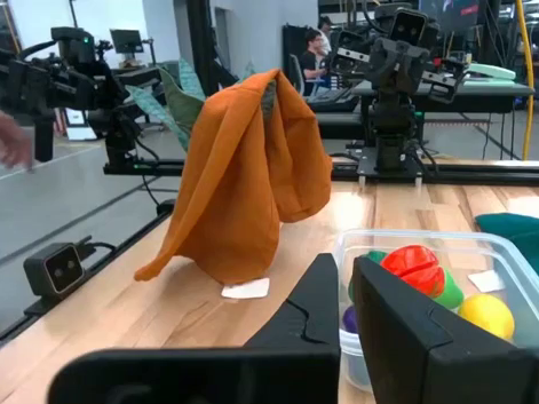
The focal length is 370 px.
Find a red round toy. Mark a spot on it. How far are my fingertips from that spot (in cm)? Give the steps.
Where the fingertips would meet: pixel (339, 272), depth ≈ 10.9 cm
Red round toy: pixel (412, 262), depth ≈ 30.6 cm
Ahead = object depth - fingertip depth = 30.6 - 10.9 = 19.7 cm
Right of the fingertips ≈ 7.9 cm
Down from the fingertips ≈ 2.6 cm
Straight-line distance = √(ahead² + right² + down²) = √(19.7² + 7.9² + 2.6²) = 21.4 cm
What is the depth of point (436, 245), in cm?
38.4
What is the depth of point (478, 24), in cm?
88.6
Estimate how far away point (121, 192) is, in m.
3.23
